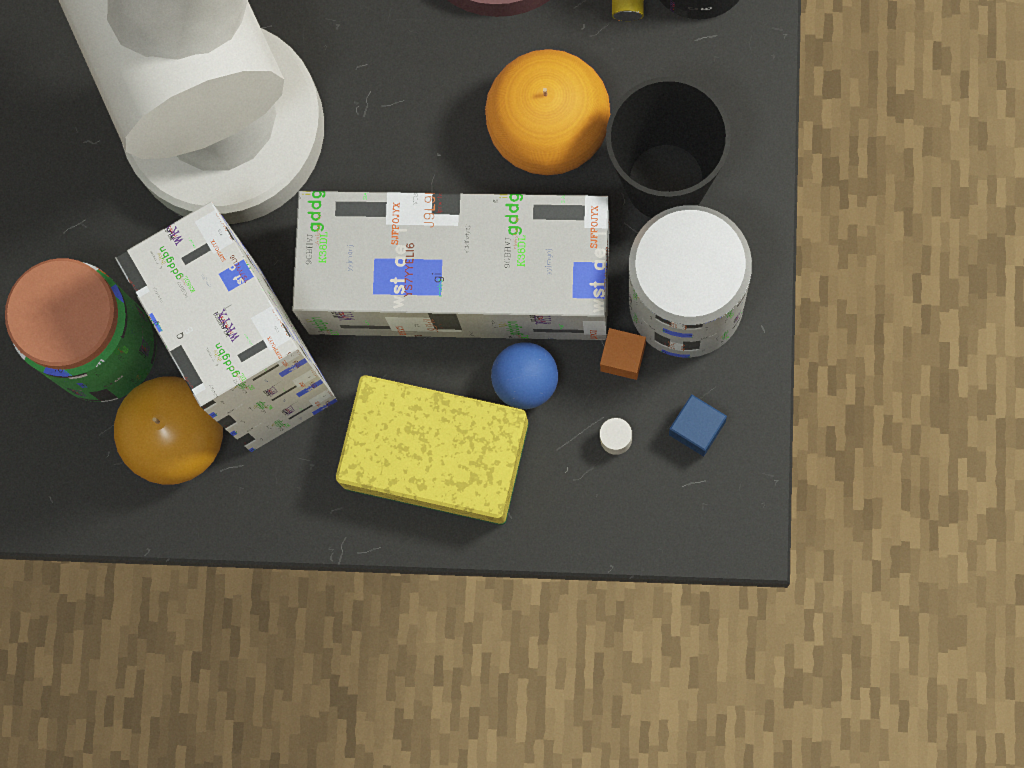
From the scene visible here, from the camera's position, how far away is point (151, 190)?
1430 mm

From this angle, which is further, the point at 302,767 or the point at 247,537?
the point at 302,767

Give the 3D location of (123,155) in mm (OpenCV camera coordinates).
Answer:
(-260, -153, 1468)

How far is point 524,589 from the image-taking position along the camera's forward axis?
223.2 cm

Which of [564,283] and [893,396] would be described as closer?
[564,283]

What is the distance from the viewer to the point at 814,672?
220.1 cm

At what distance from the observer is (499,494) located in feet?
4.50

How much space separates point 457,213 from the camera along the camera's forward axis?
1.37 metres

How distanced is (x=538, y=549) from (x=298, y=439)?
172mm

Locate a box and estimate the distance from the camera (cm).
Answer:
(225,328), 126.5 cm

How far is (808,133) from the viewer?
230.3 cm

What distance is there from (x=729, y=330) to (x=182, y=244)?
1.147 ft

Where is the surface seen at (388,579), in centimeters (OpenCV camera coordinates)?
(-12.6, 20.0, 224.2)

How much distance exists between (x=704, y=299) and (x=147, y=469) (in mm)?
364

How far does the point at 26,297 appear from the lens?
1.33 meters

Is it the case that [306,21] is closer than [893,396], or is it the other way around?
[306,21]

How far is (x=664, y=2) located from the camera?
1.46 m

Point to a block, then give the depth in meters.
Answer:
(623, 354), 1.400 meters

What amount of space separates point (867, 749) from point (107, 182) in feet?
3.52
